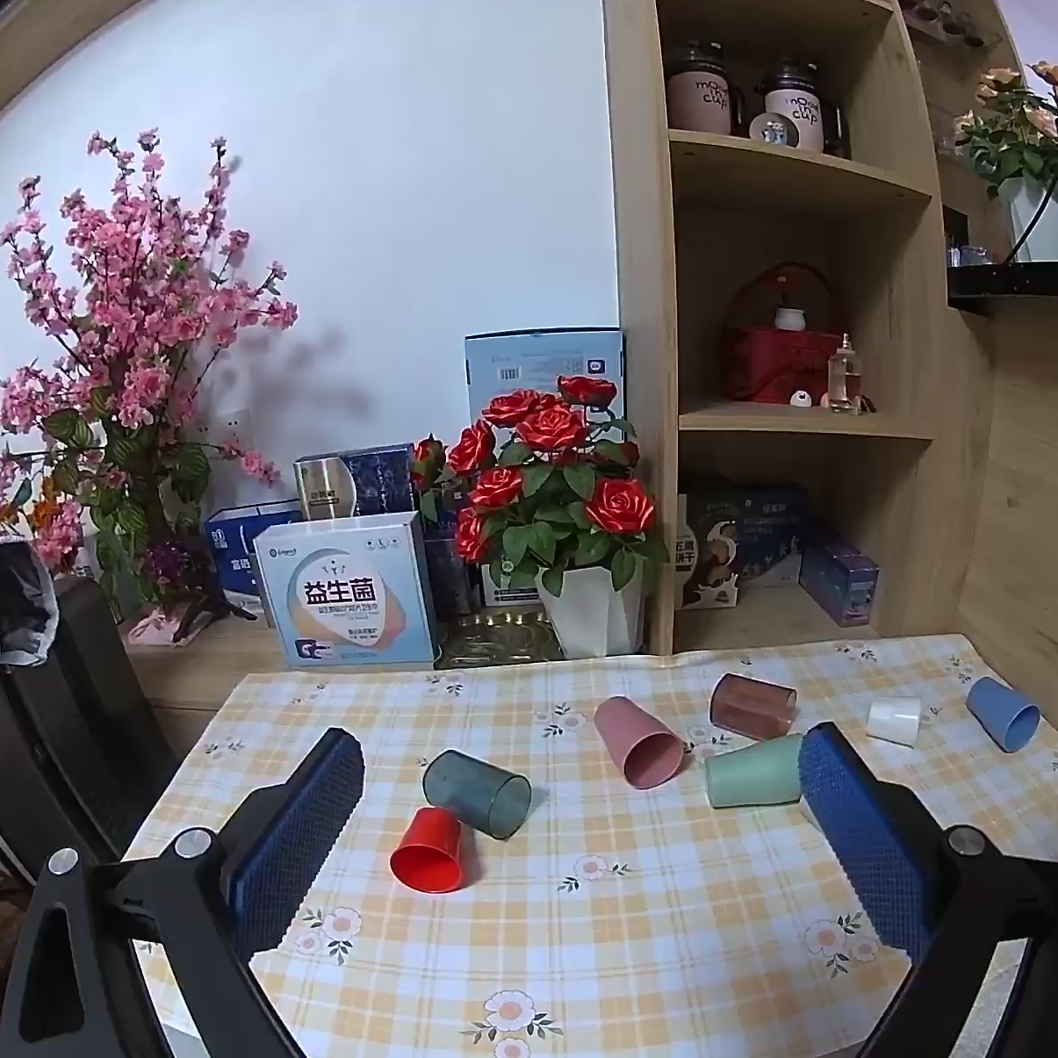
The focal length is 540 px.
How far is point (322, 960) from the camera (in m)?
0.344
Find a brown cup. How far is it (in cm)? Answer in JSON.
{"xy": [759, 709], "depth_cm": 59.6}
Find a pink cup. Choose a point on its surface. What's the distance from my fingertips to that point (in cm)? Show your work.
Where the fingertips would meet: pixel (577, 714), depth ≈ 13.1 cm
Pink cup: pixel (657, 744), depth ≈ 59.3 cm
Forward = object depth - fingertip depth = 59.3 - 13.1 = 46.2 cm
Right of the fingertips ≈ 9.0 cm
Down from the fingertips ≈ 16.1 cm
Distance = √(forward² + right² + down²) = √(46.2² + 9.0² + 16.1²) = 49.7 cm
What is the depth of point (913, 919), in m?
0.060
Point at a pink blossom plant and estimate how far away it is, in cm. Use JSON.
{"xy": [159, 297], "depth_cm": 65.4}
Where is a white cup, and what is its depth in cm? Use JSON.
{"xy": [896, 717], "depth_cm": 56.1}
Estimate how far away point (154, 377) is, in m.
0.528
